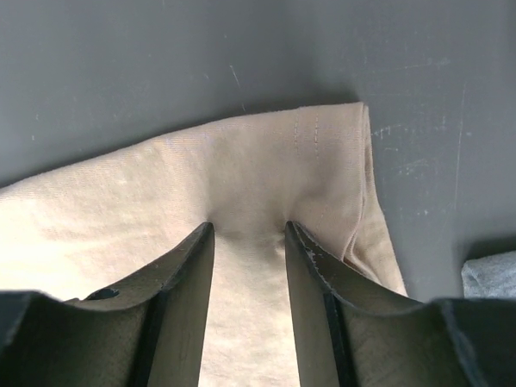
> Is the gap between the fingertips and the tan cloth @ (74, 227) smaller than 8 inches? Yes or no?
yes
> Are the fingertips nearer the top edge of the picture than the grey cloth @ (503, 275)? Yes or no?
yes
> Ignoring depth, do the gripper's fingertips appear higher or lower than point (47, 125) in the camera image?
lower
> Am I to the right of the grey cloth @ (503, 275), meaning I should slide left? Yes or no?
no
